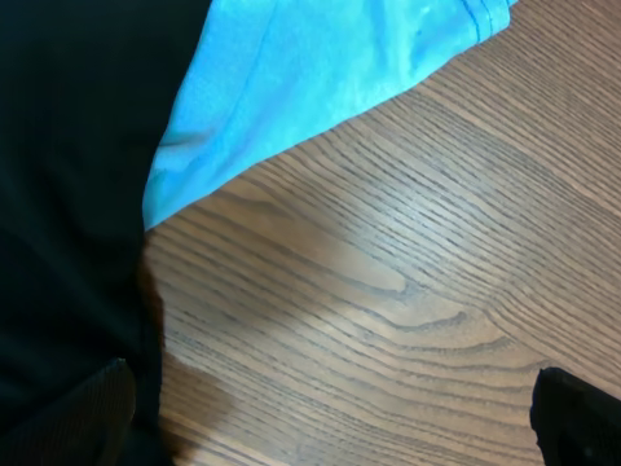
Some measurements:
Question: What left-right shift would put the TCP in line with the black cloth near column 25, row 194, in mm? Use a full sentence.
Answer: Seen from the wrist camera, the black cloth near column 25, row 194 is offset from the fingertips by 130 millimetres left.

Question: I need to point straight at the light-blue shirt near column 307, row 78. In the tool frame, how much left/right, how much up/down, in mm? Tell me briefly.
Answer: The gripper should go 13 millimetres left and 50 millimetres up.

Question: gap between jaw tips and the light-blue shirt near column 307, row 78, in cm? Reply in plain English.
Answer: Straight-line range from the fingertips to the light-blue shirt near column 307, row 78: 15 centimetres.

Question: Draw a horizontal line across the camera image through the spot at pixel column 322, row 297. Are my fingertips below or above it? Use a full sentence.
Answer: The fingertips appear below the spot at pixel column 322, row 297 in the camera image.

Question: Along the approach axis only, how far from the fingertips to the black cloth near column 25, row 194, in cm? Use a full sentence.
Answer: Looking down the gripper's axis, the fingertips are behind the black cloth near column 25, row 194 by 9 centimetres.

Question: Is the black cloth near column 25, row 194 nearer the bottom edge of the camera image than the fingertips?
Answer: No.

